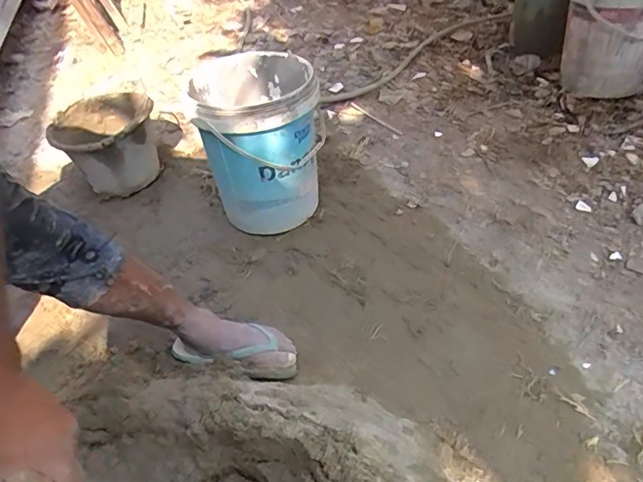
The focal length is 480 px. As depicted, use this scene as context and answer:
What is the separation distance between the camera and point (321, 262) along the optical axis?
119.6cm

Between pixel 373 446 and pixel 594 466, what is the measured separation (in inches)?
17.52

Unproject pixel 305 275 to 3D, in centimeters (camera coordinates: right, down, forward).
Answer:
(-4.0, 8.5, 117.3)

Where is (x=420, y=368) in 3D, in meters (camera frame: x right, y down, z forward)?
(0.198, 0.255, 0.965)

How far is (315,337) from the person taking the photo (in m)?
1.036

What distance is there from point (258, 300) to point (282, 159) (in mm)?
342

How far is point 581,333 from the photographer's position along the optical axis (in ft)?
3.314

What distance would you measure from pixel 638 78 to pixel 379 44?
1.155 m

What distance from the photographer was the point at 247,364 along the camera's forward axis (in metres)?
0.962

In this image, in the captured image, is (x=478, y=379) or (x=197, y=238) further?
(x=197, y=238)

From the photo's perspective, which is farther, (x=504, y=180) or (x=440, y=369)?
(x=504, y=180)

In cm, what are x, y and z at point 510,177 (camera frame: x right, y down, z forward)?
(55.9, -18.7, 142.0)

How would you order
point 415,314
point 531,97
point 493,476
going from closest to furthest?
1. point 493,476
2. point 415,314
3. point 531,97

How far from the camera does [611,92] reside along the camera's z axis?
1664mm

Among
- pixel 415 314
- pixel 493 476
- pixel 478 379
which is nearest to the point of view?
pixel 493 476

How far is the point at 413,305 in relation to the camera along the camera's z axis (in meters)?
1.073

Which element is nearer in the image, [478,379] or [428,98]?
[478,379]

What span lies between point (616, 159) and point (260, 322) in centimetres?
116.3

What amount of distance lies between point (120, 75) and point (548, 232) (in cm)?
192.3

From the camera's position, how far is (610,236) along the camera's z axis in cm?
123.1

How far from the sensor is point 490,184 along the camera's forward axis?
1.394 metres

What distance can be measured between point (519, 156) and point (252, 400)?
1180mm

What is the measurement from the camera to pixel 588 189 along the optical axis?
135.7 cm
